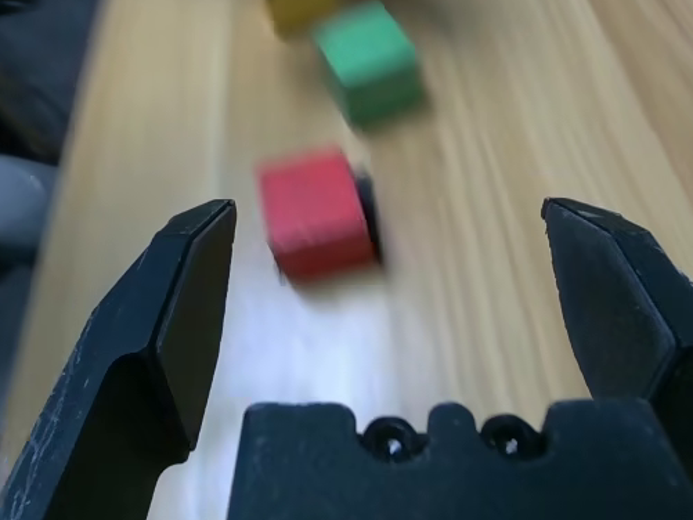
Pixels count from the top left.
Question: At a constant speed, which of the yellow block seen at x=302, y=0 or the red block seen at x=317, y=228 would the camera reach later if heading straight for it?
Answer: the yellow block

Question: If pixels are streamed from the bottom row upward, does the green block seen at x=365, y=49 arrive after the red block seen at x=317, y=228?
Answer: yes

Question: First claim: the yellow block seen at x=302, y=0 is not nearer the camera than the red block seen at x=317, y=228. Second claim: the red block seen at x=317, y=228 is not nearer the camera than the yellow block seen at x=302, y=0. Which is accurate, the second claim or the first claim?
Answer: the first claim

